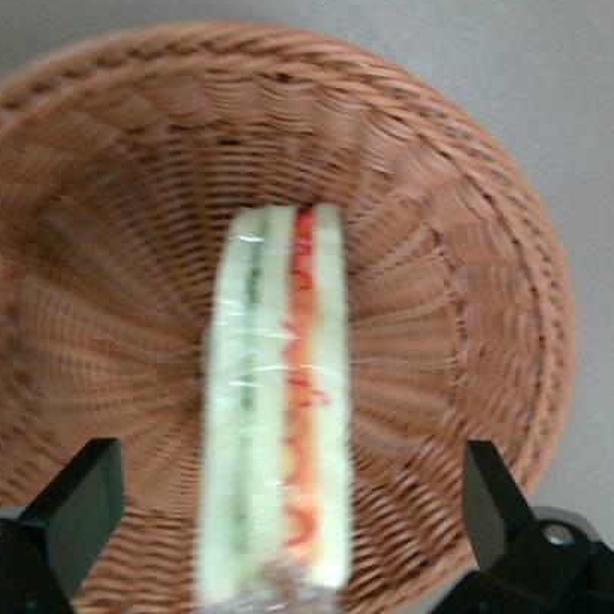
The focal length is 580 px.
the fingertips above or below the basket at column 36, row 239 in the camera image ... below
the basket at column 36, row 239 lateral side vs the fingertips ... left
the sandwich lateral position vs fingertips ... 0.8 cm to the left
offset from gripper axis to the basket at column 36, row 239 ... 12.3 cm to the left / 4.7 cm up
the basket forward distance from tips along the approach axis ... 10.3 cm
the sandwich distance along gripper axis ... 4.0 cm
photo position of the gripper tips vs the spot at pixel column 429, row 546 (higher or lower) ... higher
